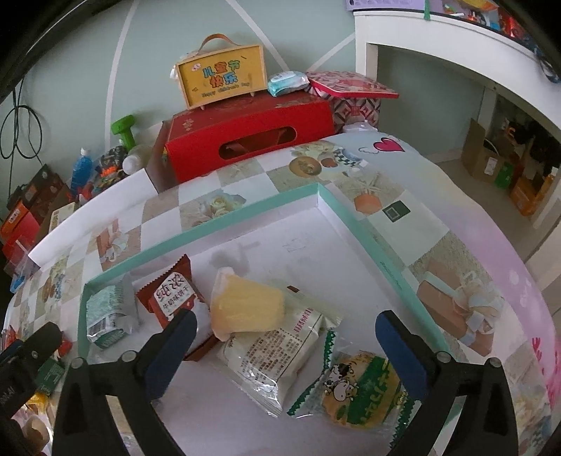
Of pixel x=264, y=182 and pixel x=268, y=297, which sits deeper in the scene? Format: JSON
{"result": "pixel x=264, y=182"}
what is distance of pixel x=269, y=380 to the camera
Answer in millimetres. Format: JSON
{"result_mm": 117}
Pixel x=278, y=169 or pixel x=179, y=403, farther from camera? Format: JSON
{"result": "pixel x=278, y=169"}
